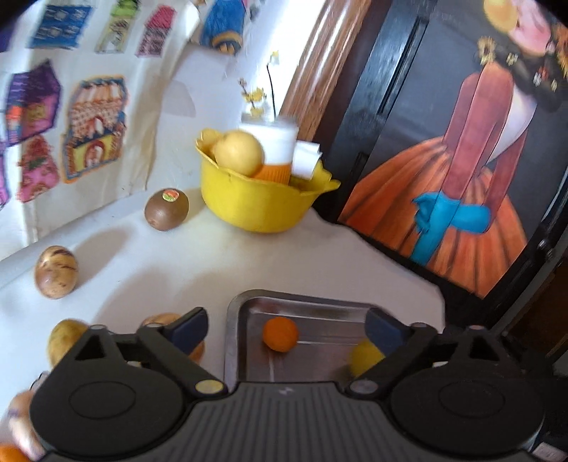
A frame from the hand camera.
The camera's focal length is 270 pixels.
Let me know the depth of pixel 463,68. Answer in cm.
43.1
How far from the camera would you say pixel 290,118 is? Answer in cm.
33.5
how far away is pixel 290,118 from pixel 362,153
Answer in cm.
35.3
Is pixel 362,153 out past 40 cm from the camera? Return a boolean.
True
